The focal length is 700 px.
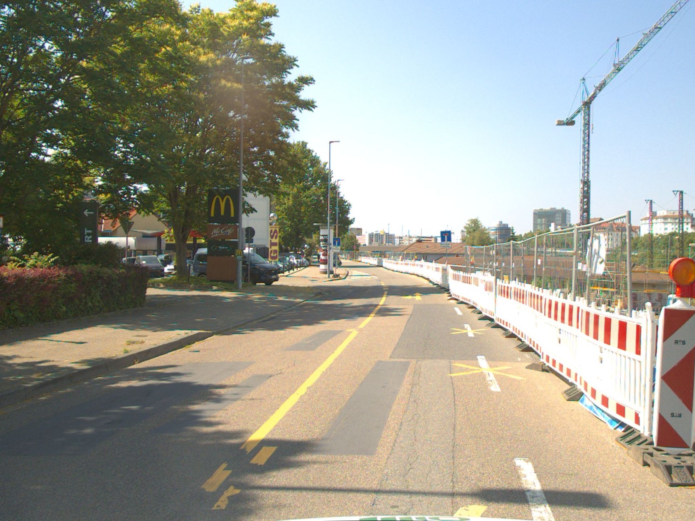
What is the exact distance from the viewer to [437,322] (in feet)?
57.1

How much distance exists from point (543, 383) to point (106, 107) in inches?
793

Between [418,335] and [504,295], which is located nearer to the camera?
[418,335]

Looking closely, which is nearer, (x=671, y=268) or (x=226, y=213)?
(x=226, y=213)

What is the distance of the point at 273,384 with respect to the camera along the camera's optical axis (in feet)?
28.8

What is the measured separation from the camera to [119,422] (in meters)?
6.80

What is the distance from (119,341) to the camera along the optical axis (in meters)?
13.0

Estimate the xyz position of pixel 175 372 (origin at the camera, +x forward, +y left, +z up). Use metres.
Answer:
(10.03, 2.43, -1.51)

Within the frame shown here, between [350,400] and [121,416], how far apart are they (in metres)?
2.33

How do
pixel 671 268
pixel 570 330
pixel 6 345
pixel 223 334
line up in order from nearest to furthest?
pixel 570 330 < pixel 6 345 < pixel 223 334 < pixel 671 268

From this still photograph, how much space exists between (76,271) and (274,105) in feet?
66.5

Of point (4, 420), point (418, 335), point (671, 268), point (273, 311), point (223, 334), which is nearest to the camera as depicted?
point (4, 420)

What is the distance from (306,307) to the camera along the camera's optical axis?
24.2 meters

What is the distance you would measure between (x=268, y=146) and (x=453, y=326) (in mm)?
19727

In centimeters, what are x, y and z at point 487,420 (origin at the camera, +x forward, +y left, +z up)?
(668, -134, -147)

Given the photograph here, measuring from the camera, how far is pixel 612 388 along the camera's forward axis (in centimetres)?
661

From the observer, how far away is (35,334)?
43.9 ft

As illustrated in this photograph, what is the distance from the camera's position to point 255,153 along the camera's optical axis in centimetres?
3790

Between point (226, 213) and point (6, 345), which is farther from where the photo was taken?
point (226, 213)

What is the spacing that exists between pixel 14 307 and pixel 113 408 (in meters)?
7.09

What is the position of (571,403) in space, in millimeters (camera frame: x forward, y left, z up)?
(7529, -2438, -1476)

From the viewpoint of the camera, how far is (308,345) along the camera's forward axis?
1270cm

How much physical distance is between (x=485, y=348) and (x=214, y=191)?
22367 mm
